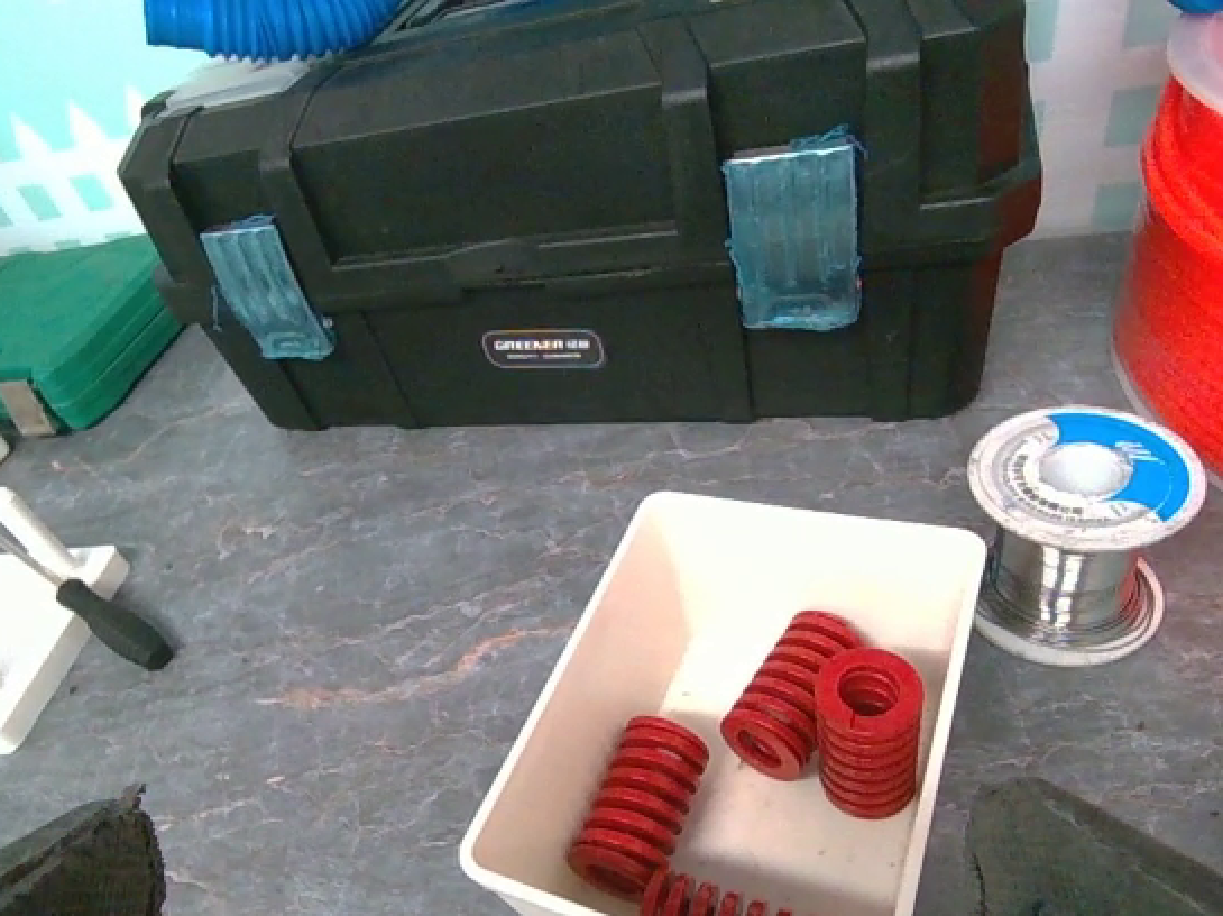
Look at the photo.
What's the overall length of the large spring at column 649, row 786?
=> about 5.6 centimetres
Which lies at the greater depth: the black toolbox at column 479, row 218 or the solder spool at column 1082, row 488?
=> the black toolbox
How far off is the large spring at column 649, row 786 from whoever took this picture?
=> about 27.1 centimetres
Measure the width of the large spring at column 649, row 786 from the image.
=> about 2.8 centimetres
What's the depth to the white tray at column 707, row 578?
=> about 31.4 centimetres
